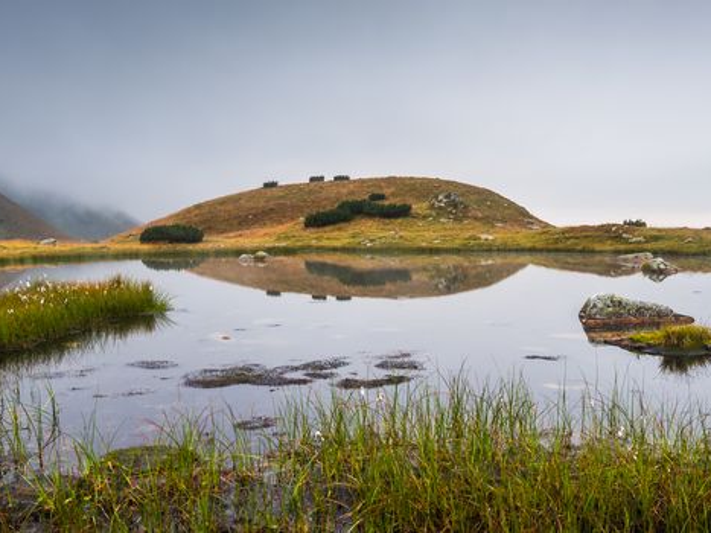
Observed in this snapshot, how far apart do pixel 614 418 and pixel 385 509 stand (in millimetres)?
3207

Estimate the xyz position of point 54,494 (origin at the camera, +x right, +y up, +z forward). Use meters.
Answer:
(-2.87, -2.17, 5.66)

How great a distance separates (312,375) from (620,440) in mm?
6089

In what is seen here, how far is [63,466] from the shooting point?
6720 millimetres

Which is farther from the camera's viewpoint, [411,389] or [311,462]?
[411,389]

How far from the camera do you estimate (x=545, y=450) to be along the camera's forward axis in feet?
22.9

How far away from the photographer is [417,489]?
562 cm

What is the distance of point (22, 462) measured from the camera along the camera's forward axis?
6516 millimetres

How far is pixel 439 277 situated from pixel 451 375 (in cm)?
2176

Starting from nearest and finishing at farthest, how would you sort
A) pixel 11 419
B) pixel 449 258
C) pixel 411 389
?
pixel 11 419 < pixel 411 389 < pixel 449 258

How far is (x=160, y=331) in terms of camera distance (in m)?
17.2

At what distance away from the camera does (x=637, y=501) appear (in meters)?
5.62

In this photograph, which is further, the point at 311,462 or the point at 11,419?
the point at 11,419

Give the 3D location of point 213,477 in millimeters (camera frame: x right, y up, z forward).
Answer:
(-1374, -2040, 5856)

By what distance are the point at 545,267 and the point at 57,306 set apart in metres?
30.4

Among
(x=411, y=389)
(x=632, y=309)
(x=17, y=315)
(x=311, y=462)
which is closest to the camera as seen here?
(x=311, y=462)

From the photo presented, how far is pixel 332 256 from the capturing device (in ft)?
171

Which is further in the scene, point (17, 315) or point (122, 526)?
point (17, 315)

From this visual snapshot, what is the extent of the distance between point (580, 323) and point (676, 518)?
13.0 meters

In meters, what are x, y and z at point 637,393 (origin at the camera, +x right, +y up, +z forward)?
(4.44, -2.02, 10.04)

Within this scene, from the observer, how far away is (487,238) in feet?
205

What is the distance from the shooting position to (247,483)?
6.30 metres

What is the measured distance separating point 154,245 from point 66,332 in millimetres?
51473
